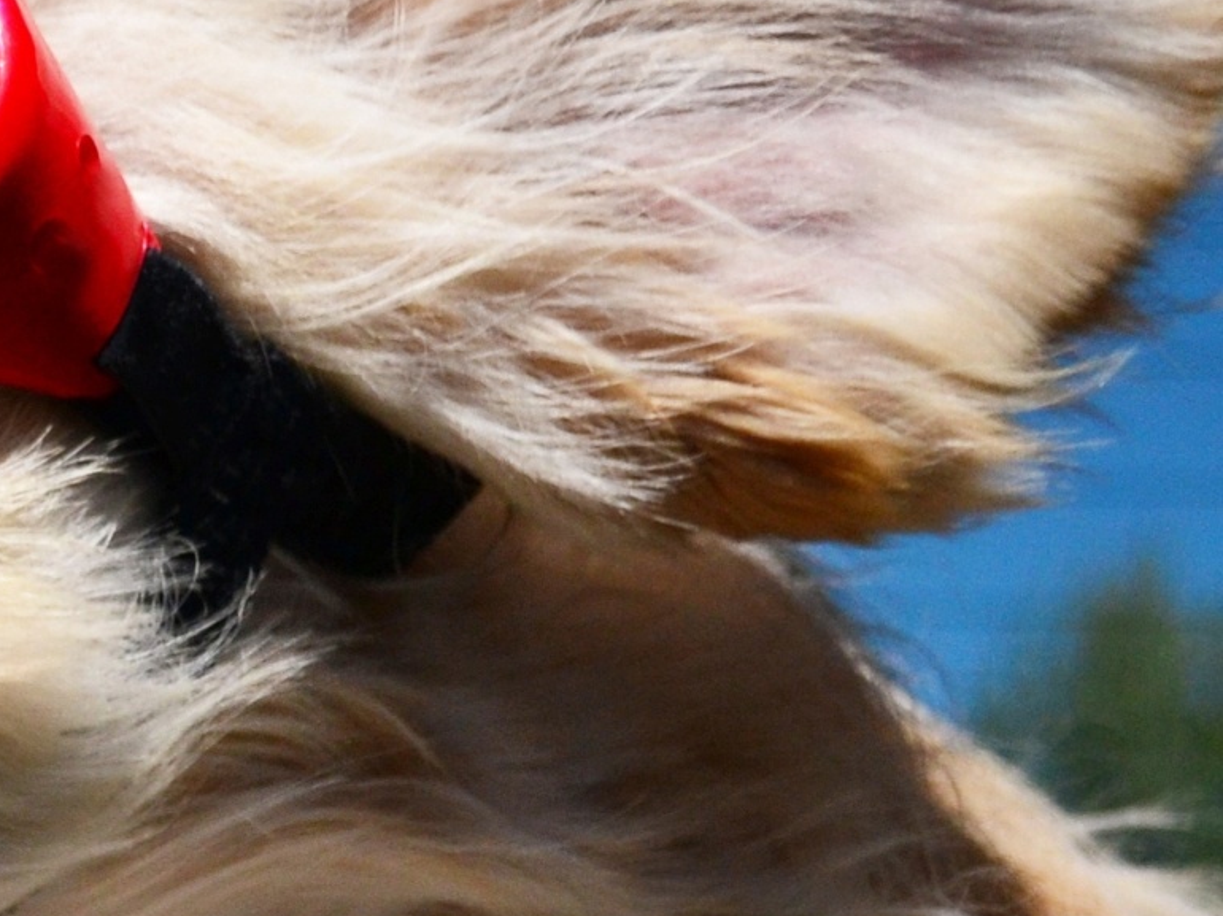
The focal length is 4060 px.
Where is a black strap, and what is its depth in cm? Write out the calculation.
Location: (266, 450)
Edges: (119, 324), (408, 565)
Size in pixels = √((408 − 119)² + (565 − 324)²) = 376 px
Physical size ≈ 4.7 cm
Distance from the camera = focal length × physical size / size in pixels = 4060 × 4.7 / 376 = 50.8 cm
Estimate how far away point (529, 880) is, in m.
0.530
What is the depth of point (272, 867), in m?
0.525
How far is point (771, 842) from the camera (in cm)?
55.9
